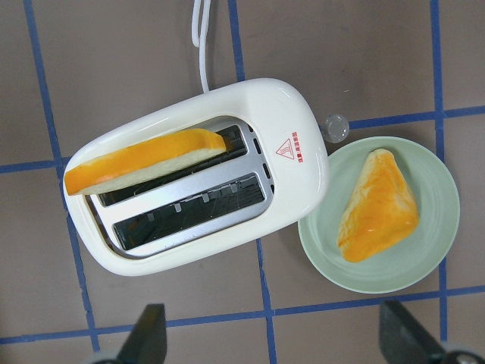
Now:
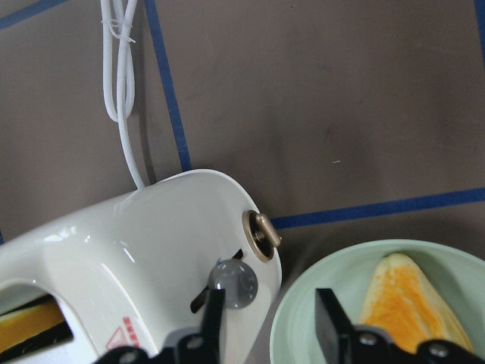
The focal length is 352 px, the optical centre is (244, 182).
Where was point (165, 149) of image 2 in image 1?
[226, 72]
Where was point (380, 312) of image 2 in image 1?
[373, 178]
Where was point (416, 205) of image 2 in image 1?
[389, 121]
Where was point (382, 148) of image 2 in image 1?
[374, 84]
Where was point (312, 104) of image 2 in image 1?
[335, 51]
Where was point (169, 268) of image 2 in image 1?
[311, 111]
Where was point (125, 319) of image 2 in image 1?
[293, 133]
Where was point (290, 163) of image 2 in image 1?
[317, 90]
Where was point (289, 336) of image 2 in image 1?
hidden
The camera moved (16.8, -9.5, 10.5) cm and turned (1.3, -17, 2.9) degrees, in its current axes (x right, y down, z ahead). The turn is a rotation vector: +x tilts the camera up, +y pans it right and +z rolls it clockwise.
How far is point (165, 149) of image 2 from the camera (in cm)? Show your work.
Match in image 1: (226, 72)
Lens distortion: small
Without the rotation = (226, 72) rotated by (-1.3, 17, -2.9) degrees = (326, 76)
Shift in x = 326 − 165 = 161 px
Pixels from centre = 326 − 244 = 82 px
Depth = (focal length × move right − pixels from centre × move ahead) / shift = (352 × 16.8 − 82 × 10.5) / 161 = (5913.6 − 861) / 161 = 5052.6 / 161 = 31.4 cm
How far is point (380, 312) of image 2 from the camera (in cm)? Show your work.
Match in image 1: (373, 178)
Lens distortion: small
Without the rotation = (373, 178) rotated by (-1.3, 17, -2.9) degrees = (510, 175)
Shift in y = 175 − 312 = -137 px
Pixels from centre = 175 − 182 = -7 px
Depth = (focal length × move down − pixels from centre × move ahead) / shift = (352 × (-9.5) − (-7) × 10.5) / (-137) = (-3344 − (-73.5)) / (-137) = -3270.5 / (-137) = 23.9 cm
